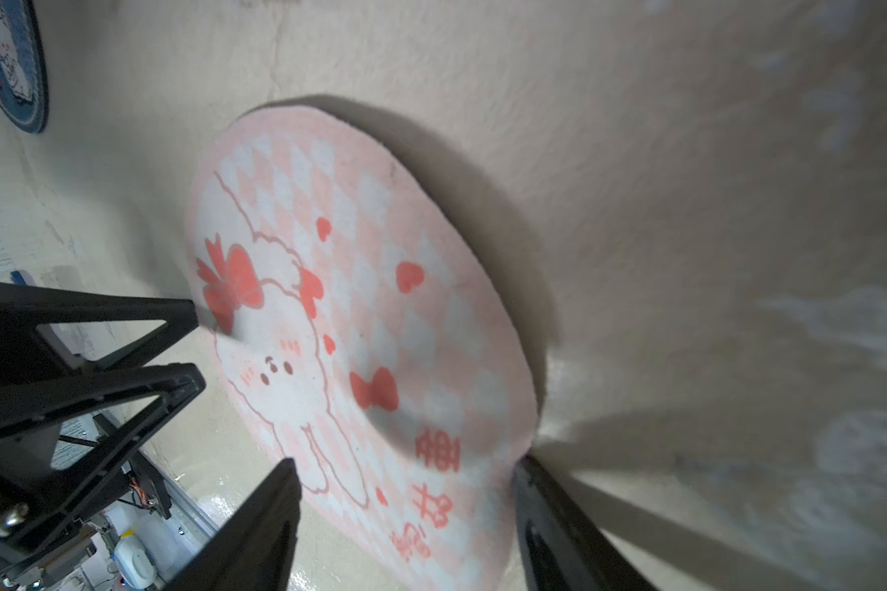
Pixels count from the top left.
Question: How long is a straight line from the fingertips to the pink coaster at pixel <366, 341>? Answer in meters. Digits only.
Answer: 0.040

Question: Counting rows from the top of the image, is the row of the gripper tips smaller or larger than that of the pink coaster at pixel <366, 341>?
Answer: larger

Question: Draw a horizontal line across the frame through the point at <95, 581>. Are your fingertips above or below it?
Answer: above

